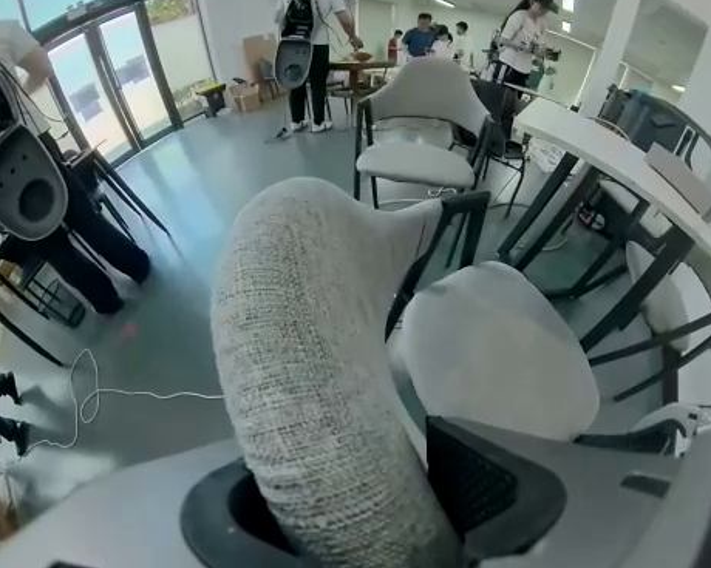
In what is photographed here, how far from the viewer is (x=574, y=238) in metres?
1.136

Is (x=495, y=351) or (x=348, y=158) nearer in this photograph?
(x=495, y=351)

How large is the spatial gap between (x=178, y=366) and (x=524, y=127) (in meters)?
1.342

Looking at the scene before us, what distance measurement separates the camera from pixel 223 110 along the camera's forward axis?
348.0cm

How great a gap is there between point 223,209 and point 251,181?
0.351 m

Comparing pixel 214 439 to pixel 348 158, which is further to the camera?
pixel 348 158

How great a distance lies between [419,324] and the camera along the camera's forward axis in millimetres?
446

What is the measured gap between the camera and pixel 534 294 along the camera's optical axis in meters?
0.447

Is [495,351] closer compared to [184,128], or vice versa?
[495,351]

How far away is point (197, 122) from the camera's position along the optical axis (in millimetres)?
3403

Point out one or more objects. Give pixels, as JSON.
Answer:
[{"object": "chair backrest", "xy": [308, 366]}]

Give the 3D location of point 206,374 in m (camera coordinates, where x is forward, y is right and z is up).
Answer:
(0.826, -0.615, -0.358)

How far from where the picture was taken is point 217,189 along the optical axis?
1685 millimetres

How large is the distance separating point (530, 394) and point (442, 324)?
220 mm

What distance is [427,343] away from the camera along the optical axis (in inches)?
16.63

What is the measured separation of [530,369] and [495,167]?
1.893 m

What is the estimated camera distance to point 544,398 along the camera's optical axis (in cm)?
32.4

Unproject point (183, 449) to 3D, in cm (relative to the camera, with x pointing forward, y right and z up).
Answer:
(65.1, -67.2, -61.4)
